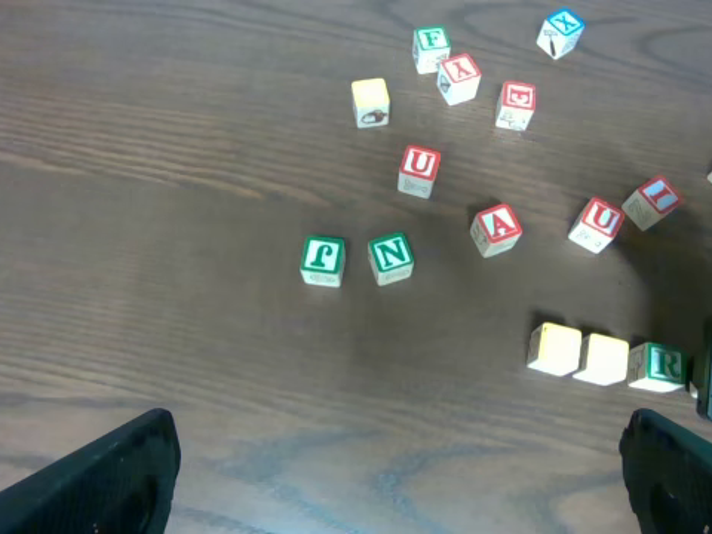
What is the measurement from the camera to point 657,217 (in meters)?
0.388

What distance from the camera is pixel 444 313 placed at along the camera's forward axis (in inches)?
15.28

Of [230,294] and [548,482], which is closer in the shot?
[548,482]

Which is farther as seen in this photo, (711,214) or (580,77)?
(580,77)

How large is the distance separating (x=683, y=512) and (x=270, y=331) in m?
0.339

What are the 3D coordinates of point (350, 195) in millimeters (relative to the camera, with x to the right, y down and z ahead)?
(-4, -64, 431)

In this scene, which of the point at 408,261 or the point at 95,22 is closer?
the point at 408,261

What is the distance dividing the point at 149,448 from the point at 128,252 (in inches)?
14.29

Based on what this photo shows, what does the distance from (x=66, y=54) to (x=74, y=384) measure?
332mm

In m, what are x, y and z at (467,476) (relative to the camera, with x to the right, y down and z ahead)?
(0.081, 0.152, 0.343)

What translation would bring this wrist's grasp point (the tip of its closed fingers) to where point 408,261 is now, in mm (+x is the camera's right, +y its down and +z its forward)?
(34, -38, 279)

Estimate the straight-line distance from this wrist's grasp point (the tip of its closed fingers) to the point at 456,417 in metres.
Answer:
0.283

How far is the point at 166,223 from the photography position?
42.6 cm

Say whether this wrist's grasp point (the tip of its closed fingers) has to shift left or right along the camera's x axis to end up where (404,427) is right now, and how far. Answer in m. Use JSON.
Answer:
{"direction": "right", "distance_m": 0.029}

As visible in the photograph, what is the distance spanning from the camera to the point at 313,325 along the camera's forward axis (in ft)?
1.274

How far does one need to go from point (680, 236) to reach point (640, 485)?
1.341 ft

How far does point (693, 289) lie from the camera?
388 mm

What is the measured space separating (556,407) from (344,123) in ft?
1.020

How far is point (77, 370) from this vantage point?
1.252 ft

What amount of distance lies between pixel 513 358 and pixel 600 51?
34.9 cm

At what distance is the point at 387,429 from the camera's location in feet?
1.171

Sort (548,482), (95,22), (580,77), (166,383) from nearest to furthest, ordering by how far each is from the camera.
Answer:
(548,482) → (166,383) → (580,77) → (95,22)

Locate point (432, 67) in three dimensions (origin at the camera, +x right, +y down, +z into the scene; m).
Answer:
(0.076, -0.198, 0.472)

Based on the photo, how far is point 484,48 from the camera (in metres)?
0.491

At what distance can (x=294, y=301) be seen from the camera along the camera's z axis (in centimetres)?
39.6

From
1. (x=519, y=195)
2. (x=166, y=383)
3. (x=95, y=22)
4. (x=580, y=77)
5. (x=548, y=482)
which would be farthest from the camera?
(x=95, y=22)

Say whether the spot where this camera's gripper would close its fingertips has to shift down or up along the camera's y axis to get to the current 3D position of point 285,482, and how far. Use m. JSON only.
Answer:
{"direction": "down", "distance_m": 0.120}
